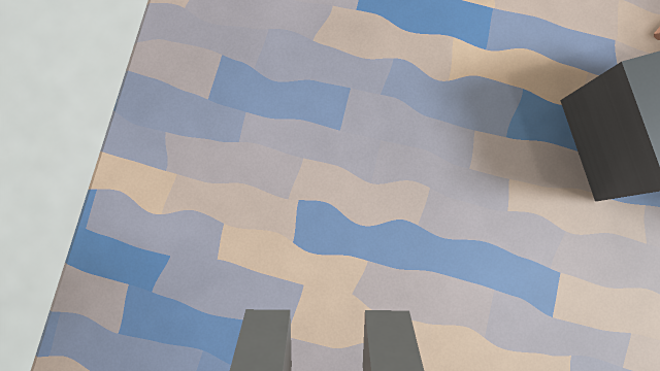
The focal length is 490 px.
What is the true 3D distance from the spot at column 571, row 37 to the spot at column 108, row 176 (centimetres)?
~18.7cm.
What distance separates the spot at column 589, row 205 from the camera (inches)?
~7.3in.
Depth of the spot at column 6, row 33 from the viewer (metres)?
~1.162m.
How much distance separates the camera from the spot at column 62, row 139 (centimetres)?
~113.1cm.
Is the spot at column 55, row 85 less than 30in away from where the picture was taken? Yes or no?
No.
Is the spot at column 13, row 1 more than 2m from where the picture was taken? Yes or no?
No.
